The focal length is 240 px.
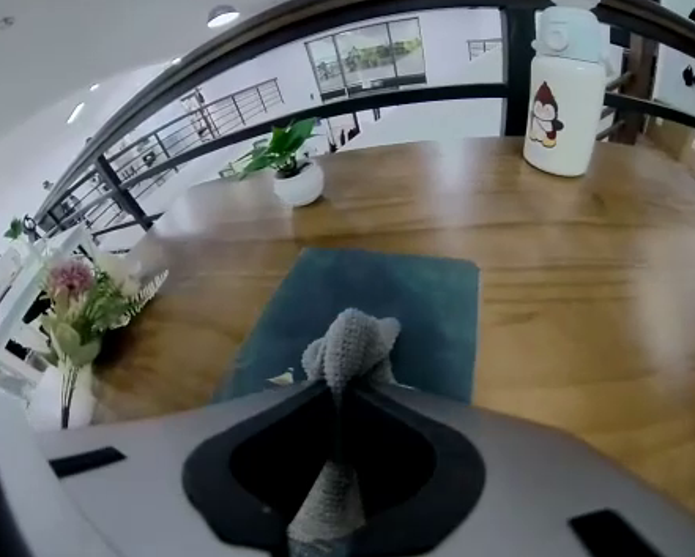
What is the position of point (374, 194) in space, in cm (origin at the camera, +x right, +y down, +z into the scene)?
(3.1, -9.5, 26.1)

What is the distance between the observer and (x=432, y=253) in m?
0.18

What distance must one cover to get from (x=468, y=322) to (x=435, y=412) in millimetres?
65

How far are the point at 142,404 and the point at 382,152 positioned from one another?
42.0cm

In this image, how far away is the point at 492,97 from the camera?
1.172 ft

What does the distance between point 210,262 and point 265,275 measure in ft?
0.31

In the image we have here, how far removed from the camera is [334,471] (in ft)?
0.33

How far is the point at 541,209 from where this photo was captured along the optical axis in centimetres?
18.5

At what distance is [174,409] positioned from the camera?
144 millimetres

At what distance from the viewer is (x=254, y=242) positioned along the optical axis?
0.26 metres

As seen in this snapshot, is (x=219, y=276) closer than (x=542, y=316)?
No

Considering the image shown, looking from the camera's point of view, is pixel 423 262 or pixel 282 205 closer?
pixel 423 262

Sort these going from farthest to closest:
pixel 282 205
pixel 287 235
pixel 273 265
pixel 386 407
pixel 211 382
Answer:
pixel 282 205 > pixel 287 235 > pixel 273 265 > pixel 211 382 > pixel 386 407

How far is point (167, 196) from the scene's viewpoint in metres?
3.07

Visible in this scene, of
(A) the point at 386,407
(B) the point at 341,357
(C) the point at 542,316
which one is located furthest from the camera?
(C) the point at 542,316

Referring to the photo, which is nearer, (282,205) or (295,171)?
(295,171)

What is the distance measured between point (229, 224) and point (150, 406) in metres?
0.24

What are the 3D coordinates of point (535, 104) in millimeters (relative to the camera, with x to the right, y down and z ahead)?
(205, -183, 182)

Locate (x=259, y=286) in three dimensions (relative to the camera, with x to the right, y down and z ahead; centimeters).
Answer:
(-8.0, 0.8, 20.8)

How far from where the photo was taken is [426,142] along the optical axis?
1.072ft

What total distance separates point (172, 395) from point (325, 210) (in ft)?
0.76

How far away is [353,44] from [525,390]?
630.7cm

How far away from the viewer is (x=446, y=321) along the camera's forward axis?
129 millimetres
